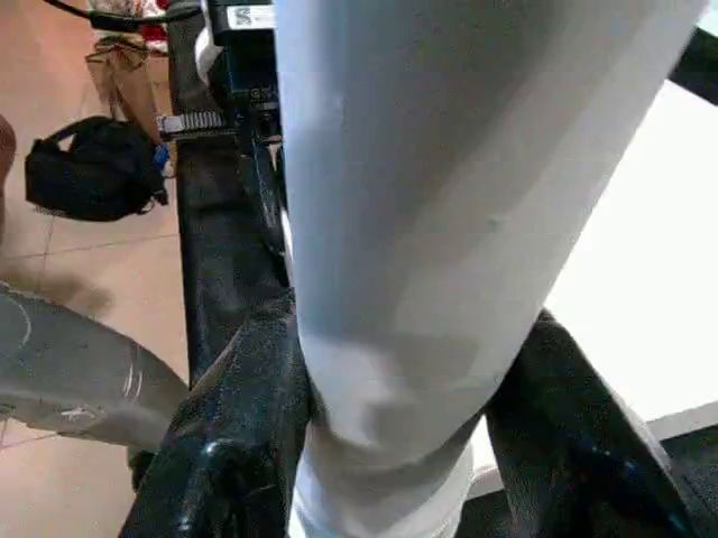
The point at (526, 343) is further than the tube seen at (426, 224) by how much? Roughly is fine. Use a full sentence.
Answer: The point at (526, 343) is more remote from the camera than the tube seen at (426, 224) by 1 inch.
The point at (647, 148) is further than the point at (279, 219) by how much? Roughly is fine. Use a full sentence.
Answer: The point at (647, 148) is more remote from the camera than the point at (279, 219) by 2 inches.
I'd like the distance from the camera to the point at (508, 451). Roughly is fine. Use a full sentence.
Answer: The z-distance from the camera to the point at (508, 451) is 3 inches.
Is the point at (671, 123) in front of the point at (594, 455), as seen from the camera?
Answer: no
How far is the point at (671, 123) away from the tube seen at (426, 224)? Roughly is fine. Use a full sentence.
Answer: The tube seen at (426, 224) lies at a distance from the point at (671, 123) of about 14 inches.
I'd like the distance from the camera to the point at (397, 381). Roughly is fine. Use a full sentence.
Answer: By my estimate, the point at (397, 381) is 3 inches from the camera.
